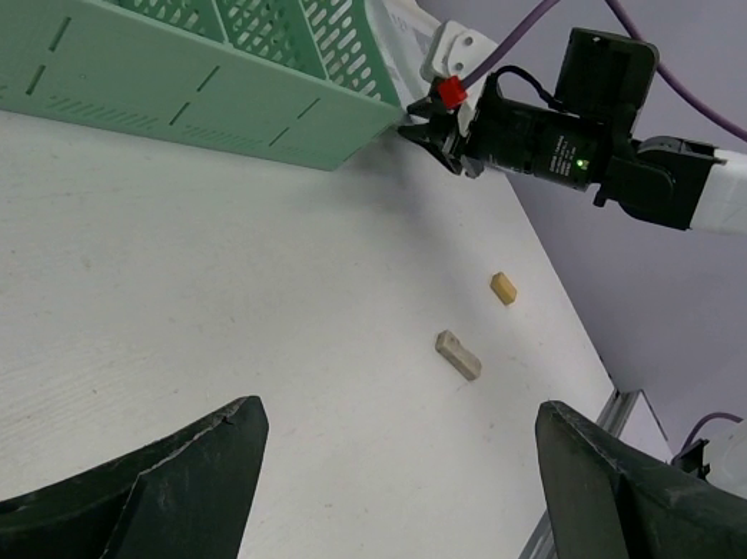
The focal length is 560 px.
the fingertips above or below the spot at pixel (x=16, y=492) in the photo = above
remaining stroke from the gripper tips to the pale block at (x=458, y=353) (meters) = 0.247
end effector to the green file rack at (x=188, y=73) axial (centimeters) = 24.1
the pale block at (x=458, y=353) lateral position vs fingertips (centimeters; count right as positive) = 4.1
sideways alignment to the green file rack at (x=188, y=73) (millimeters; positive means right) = -128
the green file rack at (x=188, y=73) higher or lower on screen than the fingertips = higher
